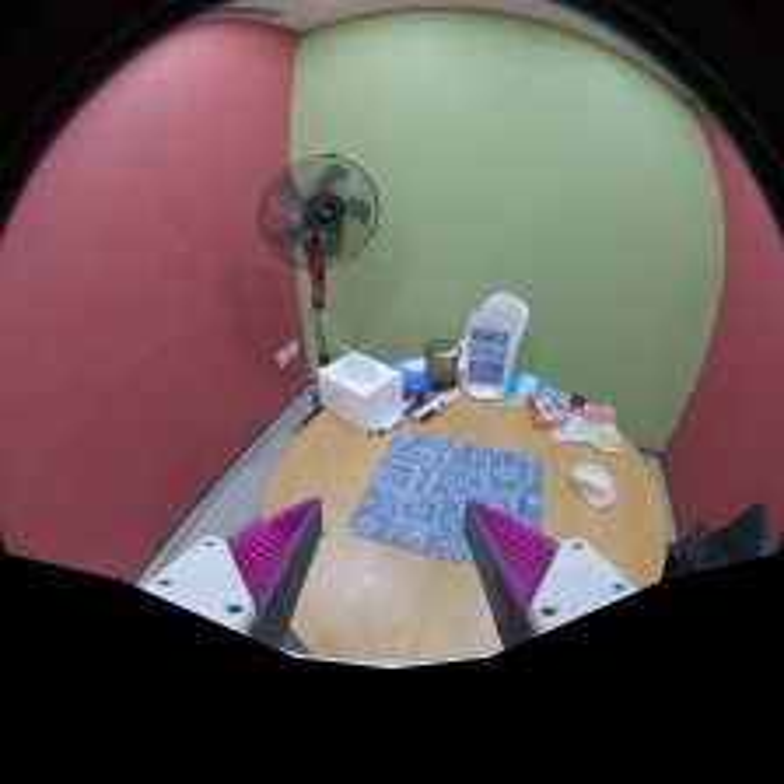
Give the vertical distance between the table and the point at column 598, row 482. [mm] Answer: 38
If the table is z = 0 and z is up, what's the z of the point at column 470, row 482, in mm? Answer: 0
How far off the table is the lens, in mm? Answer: 424
